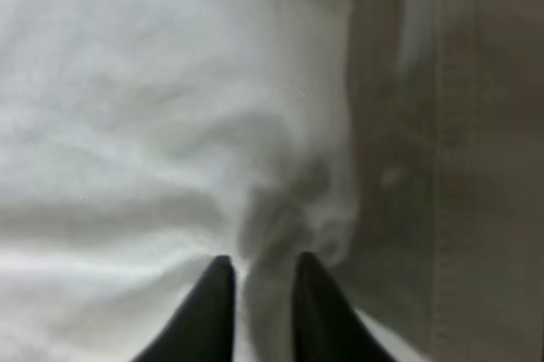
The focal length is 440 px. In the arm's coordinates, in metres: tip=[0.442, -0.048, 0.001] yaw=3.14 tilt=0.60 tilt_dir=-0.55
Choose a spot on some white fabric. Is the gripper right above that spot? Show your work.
White fabric: at (104, 37)
Where the gripper would land: (287, 268)
Offset right in the picture ≈ -0.062 m
Offset up in the picture ≈ 0.057 m
Picture right, in the arm's axes = (cos(yaw), sin(yaw)) = (cos(3.14), sin(3.14)) = (-1.000, 0.002)
Picture up, in the arm's axes = (-sin(yaw), cos(yaw)) = (-0.002, -1.000)
Move = offset right × picture right + offset up × picture up = -0.062 × (-1.000, 0.002) + 0.057 × (-0.002, -1.000) = (0.062, -0.057) m
Goal = tip + move = (0.442, -0.048) + (0.062, -0.057) = (0.504, -0.105) m
Length of the move = √(0.062² + (-0.057)²) = 0.084 m
Lined up (within 0.02 m)? 0.084 ≥ 0.02, so no
